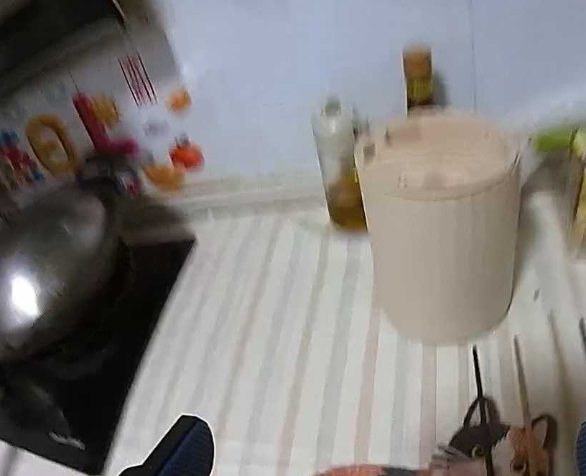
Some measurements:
Query: Which sits further from the lens, the spot at pixel [495, 159] or the spot at pixel [332, 332]?
Result: spot at pixel [332, 332]
Query: Of the spot at pixel [373, 76] and the wall stickers at [52, 147], which lies nearer to the camera?
Result: spot at pixel [373, 76]
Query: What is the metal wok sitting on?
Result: The black stove
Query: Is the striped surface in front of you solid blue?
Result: No, it's white with pale beige stripes
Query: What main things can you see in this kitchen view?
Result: A wok, a black stove, a bin-like container, bottles and wall stickers
Query: Where along the depth axis is the spot at pixel [83, 231], counting from the camera, in cm?
Result: 55.3
Query: From the camera, how far is the spot at pixel [576, 420], in cm?
Result: 32.7
